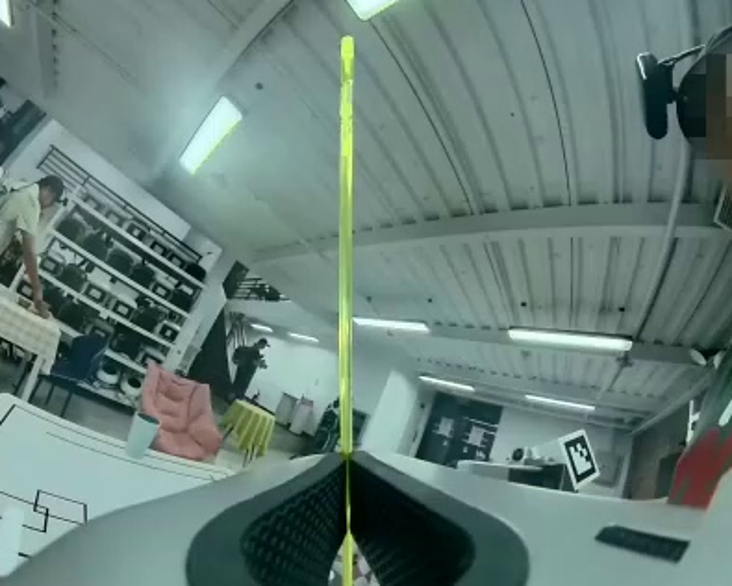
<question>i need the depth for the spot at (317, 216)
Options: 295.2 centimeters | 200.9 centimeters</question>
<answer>295.2 centimeters</answer>
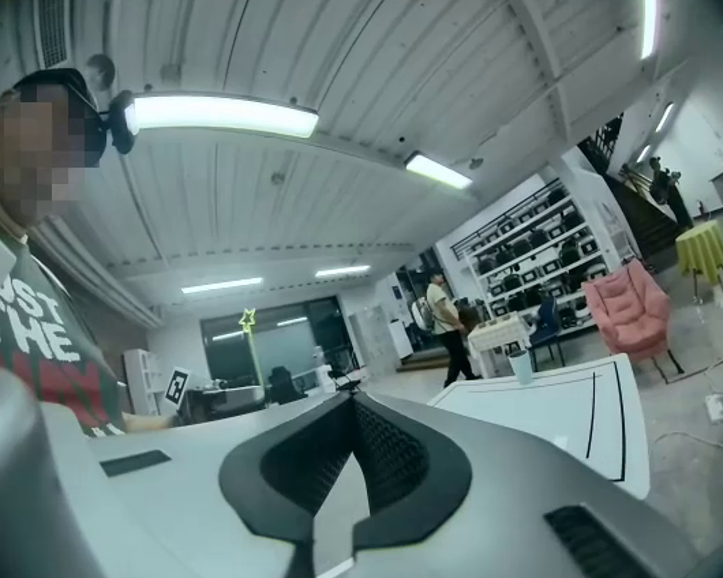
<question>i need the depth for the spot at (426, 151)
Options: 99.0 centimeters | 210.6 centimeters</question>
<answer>210.6 centimeters</answer>
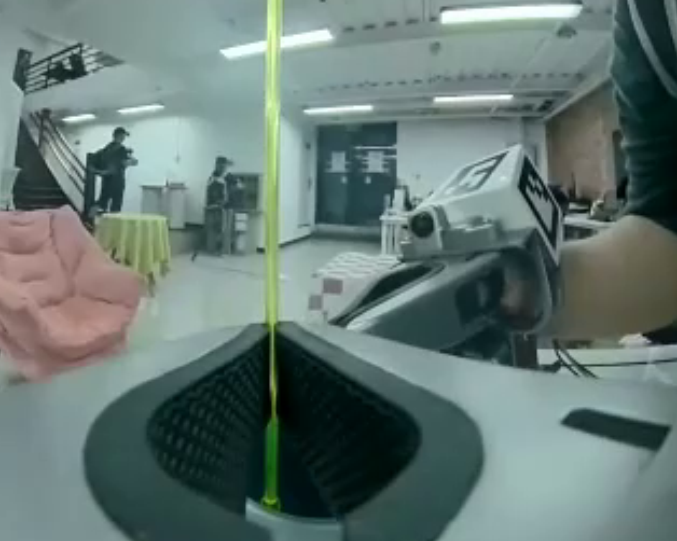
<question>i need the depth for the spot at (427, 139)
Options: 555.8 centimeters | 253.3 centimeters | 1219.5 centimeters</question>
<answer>555.8 centimeters</answer>
